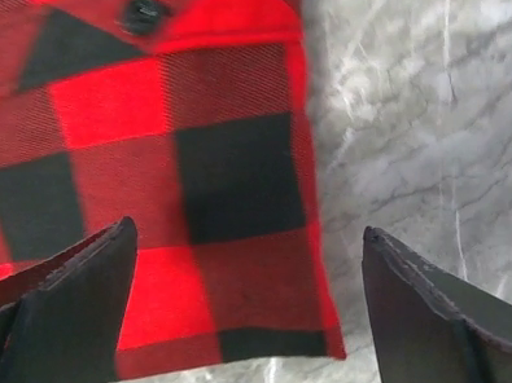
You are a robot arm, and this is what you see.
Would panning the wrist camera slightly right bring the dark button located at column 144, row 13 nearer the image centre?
no
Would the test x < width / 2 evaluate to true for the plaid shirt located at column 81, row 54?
yes
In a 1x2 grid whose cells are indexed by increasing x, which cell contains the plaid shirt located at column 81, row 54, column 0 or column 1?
column 0
